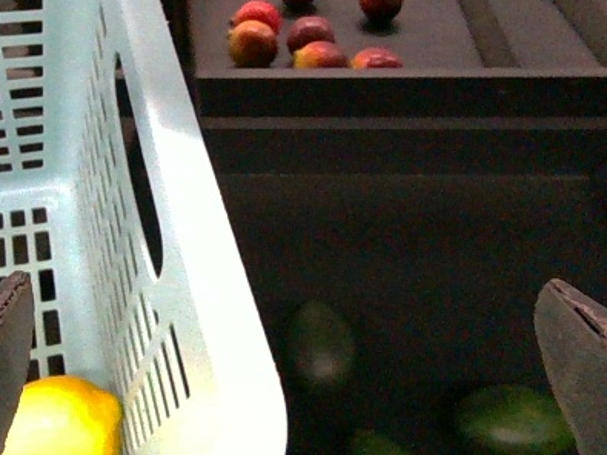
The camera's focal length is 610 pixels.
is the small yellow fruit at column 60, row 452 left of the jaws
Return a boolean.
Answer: true
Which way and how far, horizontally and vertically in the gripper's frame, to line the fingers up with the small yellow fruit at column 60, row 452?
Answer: left 8.3 centimeters and down 16.9 centimeters
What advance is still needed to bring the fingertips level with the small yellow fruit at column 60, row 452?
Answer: ~8.7 centimeters
